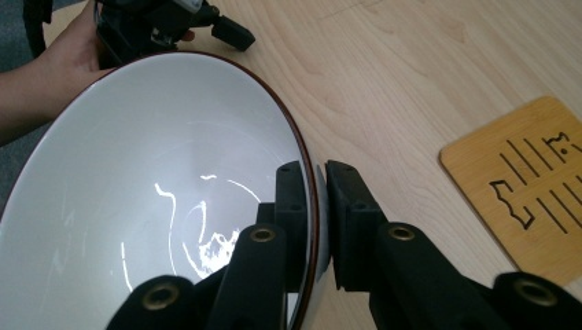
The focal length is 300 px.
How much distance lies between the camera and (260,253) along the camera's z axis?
65 mm

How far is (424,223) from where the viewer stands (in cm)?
25.9

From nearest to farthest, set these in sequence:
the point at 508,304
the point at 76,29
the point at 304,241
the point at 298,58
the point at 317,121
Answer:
the point at 508,304
the point at 304,241
the point at 76,29
the point at 317,121
the point at 298,58

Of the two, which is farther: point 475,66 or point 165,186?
point 475,66

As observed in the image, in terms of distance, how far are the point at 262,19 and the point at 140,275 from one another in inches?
11.57

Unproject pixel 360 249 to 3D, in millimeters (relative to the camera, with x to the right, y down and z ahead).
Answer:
(18, 22, 79)

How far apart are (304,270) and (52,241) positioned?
0.521ft

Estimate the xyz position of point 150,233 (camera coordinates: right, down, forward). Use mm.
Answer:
(-88, 43, 187)

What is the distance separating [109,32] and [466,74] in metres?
0.328

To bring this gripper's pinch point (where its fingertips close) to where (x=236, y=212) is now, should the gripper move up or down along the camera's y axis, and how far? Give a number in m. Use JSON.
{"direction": "down", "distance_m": 0.023}

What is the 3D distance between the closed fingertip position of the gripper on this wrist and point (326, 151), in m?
0.178

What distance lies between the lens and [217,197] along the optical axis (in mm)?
188

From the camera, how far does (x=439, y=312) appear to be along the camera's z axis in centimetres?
5.0

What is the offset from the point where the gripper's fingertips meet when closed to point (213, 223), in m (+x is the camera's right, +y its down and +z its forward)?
(-0.057, 0.030, 0.075)

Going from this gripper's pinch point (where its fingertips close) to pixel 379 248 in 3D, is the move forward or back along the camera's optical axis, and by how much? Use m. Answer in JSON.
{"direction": "back", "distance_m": 0.042}

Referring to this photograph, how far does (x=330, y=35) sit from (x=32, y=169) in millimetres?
294

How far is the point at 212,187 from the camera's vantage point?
188 millimetres

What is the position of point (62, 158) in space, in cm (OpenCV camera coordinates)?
(-12.5, -0.3, 16.3)

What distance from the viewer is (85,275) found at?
0.168 meters

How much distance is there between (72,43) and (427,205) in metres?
0.321

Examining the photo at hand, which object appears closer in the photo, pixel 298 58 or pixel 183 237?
pixel 183 237

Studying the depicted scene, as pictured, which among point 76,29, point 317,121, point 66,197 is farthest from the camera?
point 317,121

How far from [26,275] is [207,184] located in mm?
98

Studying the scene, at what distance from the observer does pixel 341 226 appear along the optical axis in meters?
0.081

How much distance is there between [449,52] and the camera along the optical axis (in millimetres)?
319

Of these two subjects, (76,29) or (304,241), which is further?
(76,29)

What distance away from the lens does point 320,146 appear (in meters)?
0.290
